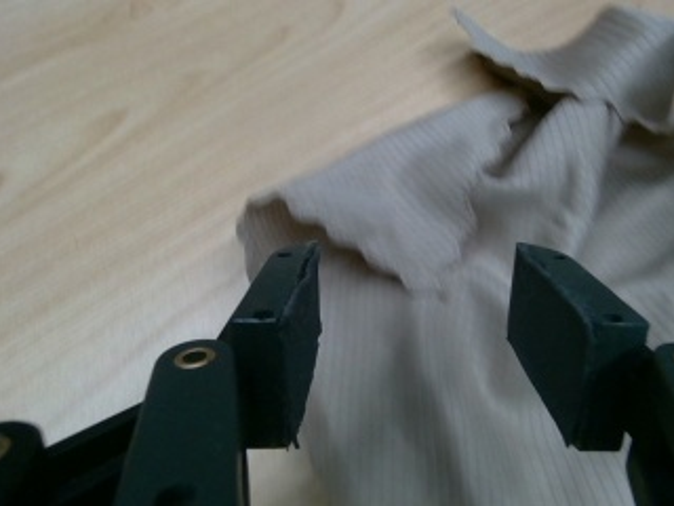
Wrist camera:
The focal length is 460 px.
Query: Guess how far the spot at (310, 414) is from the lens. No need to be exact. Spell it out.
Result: Five inches.
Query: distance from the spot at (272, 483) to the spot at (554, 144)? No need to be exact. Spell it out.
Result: Five inches.
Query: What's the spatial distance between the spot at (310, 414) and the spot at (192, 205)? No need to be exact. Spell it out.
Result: Three inches.
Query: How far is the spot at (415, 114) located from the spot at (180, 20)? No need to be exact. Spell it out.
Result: Five inches.
